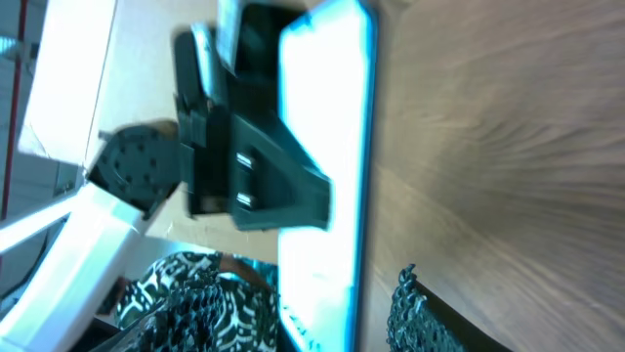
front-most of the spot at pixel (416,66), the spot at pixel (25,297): the spot at pixel (25,297)
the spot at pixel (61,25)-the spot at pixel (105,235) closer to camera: the spot at pixel (105,235)
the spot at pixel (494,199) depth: 0.330 metres
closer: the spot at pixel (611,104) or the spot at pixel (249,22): the spot at pixel (249,22)
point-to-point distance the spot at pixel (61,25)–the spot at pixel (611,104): 1.004 metres
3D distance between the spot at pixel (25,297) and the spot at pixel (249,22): 0.289 metres
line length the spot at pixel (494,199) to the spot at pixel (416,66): 0.360 metres
